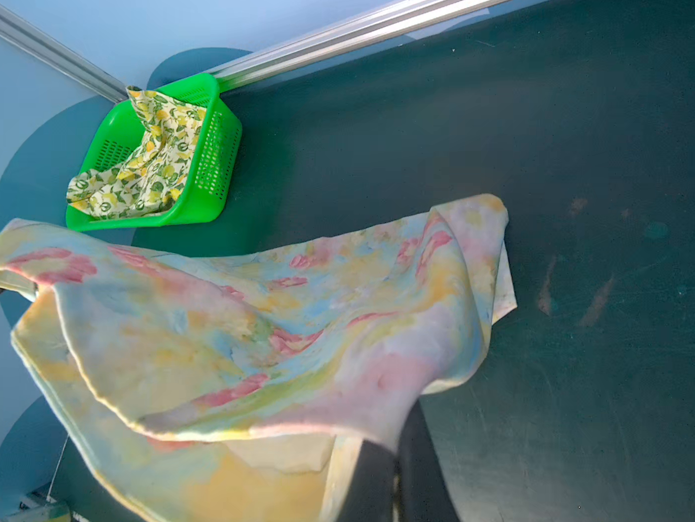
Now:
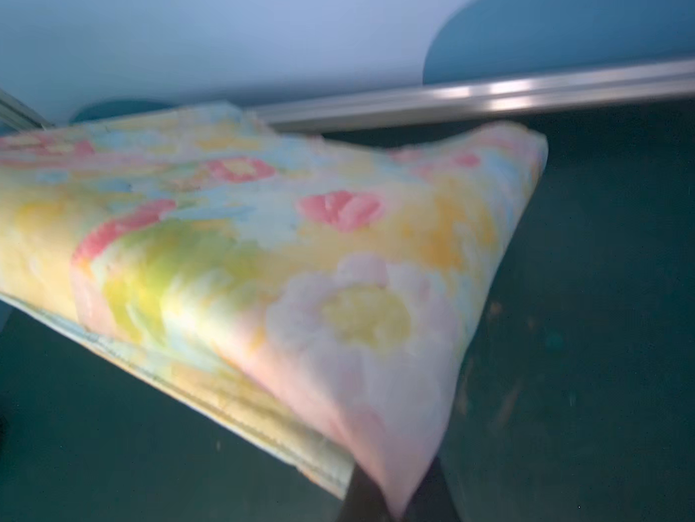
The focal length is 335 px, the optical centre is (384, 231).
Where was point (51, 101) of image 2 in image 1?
[129, 67]
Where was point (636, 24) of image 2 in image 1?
out of view
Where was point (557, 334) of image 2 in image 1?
[660, 222]
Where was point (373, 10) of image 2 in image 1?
out of view
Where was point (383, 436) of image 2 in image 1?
moved
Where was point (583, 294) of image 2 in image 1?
[694, 174]
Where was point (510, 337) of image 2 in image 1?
[600, 232]
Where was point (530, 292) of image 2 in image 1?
[622, 181]
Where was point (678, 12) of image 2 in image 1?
out of view
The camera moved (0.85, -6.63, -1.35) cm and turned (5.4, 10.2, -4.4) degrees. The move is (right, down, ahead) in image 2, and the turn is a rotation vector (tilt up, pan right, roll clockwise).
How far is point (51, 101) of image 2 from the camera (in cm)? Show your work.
Same point in image 1: (129, 67)
Lens distortion: small, but non-square pixels can throw off triangulation
Depth by eye: about 59.4 cm
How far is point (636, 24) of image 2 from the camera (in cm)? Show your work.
Same point in image 1: out of view, so can't triangulate
Depth by eye: about 34.6 cm
